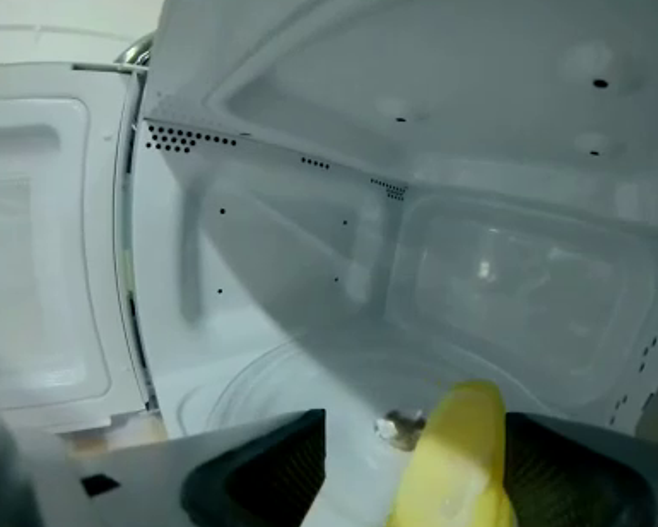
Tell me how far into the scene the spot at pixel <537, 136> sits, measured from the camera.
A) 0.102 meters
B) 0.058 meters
A) 0.102 meters
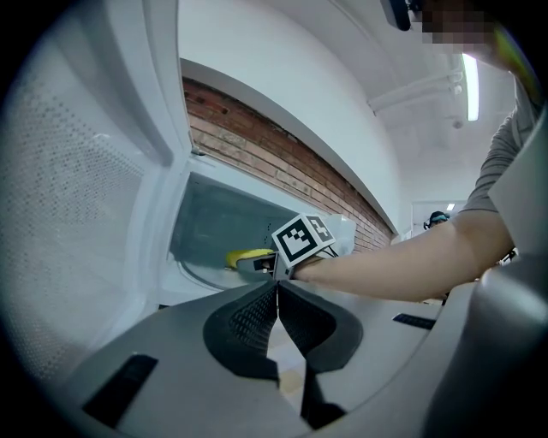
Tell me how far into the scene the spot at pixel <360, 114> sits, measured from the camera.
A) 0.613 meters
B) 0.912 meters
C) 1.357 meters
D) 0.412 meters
B) 0.912 meters
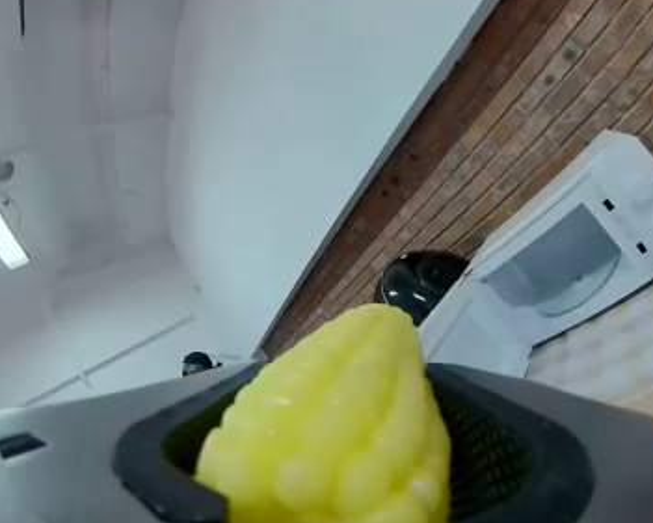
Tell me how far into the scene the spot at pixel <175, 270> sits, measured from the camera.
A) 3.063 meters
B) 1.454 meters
A) 3.063 meters
